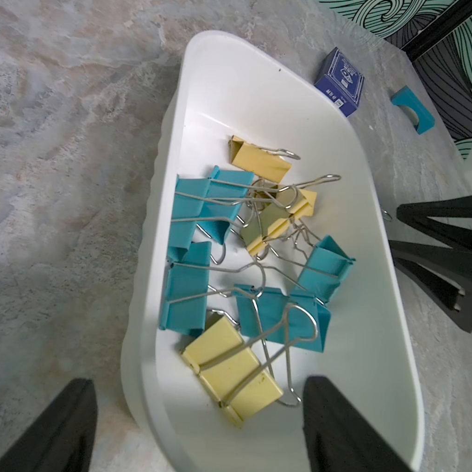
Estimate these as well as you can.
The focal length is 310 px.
### whats the distance gripper tips -> the storage box seen at (242, 91)
Measure in inches.
Approximately 9.0 in

